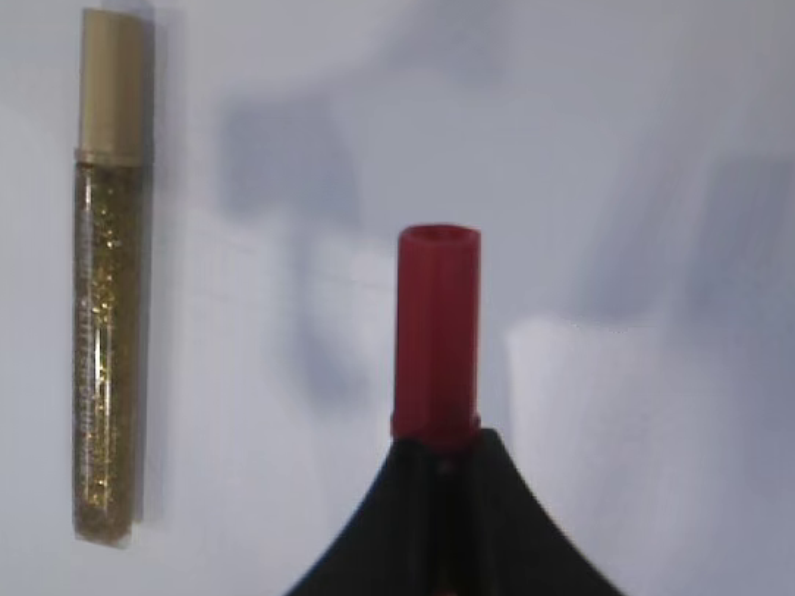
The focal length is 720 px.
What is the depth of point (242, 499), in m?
0.191
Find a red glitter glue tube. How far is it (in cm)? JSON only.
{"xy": [440, 332], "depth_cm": 9.9}
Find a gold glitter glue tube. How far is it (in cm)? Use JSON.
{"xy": [104, 350], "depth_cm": 17.0}
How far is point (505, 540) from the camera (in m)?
0.084
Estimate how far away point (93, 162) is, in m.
0.159
